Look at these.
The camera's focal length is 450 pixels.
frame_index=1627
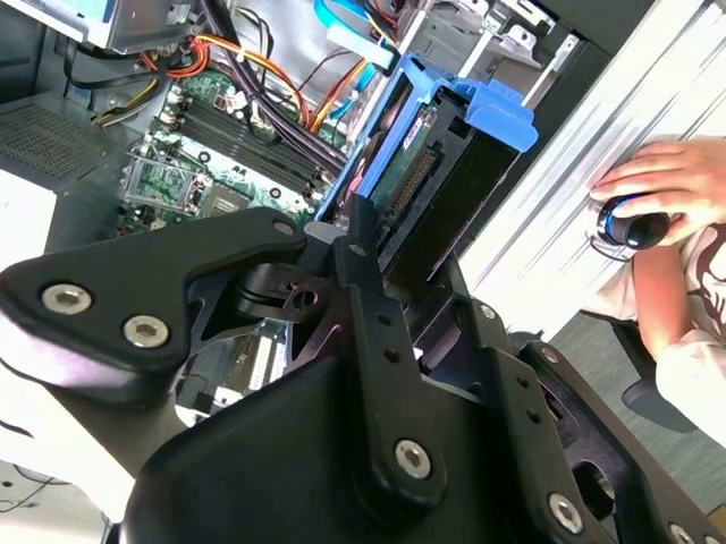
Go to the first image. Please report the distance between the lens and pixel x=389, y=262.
133 mm
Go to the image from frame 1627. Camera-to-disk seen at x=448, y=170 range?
122 mm
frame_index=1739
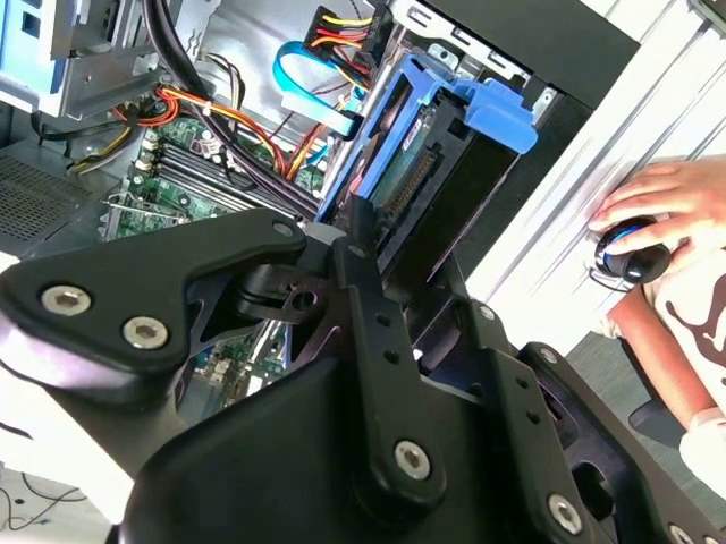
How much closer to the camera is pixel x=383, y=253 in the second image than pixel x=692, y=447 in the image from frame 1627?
1940 mm
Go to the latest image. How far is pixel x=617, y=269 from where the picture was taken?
441 mm
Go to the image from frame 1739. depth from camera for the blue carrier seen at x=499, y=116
110 mm
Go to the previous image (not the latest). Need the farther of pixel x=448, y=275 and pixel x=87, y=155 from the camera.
pixel x=87, y=155
